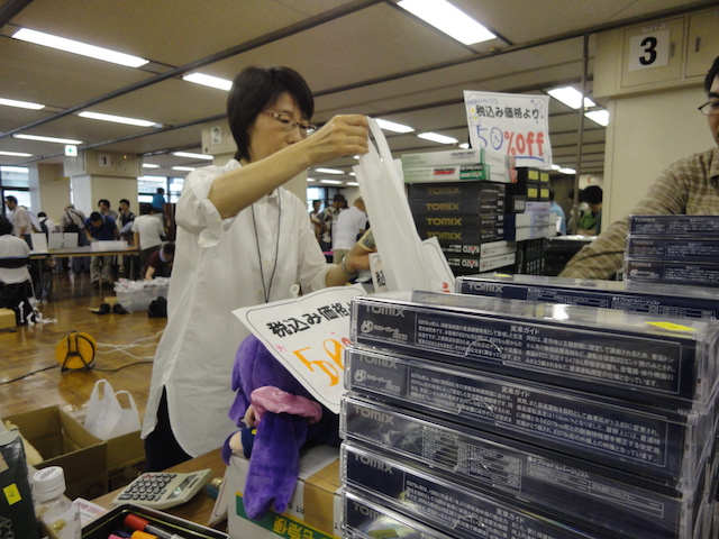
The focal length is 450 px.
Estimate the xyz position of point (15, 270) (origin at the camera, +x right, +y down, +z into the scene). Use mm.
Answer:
(-3817, 6, 4992)

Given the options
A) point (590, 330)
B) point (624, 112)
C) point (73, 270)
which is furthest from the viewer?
point (73, 270)

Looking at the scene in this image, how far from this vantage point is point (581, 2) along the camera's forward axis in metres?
2.88

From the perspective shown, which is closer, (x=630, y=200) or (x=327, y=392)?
(x=327, y=392)

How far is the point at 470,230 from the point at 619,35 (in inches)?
103

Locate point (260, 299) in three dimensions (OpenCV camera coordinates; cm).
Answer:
(-26, 8, 118)

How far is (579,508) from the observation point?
0.33m

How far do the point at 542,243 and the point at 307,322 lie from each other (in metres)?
1.59

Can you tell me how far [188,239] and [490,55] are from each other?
3586mm

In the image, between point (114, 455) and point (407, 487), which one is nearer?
point (407, 487)

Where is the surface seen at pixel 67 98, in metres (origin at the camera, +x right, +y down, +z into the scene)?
(-3.64, -2.14, 5.62)

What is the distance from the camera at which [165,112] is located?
6215 millimetres

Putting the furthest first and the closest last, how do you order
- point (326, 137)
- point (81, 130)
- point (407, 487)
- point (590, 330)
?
1. point (81, 130)
2. point (326, 137)
3. point (407, 487)
4. point (590, 330)

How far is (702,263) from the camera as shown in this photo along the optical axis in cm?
69

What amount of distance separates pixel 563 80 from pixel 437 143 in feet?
12.7

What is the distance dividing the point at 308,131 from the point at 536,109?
3.65 ft

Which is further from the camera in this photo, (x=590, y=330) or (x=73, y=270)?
(x=73, y=270)

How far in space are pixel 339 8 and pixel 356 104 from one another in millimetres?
2666

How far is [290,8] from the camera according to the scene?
10.2ft

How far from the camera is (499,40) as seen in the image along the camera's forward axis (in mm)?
3602

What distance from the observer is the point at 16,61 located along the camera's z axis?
14.1ft

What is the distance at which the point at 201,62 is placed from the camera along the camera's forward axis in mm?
4141

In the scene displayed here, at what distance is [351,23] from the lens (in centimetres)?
332
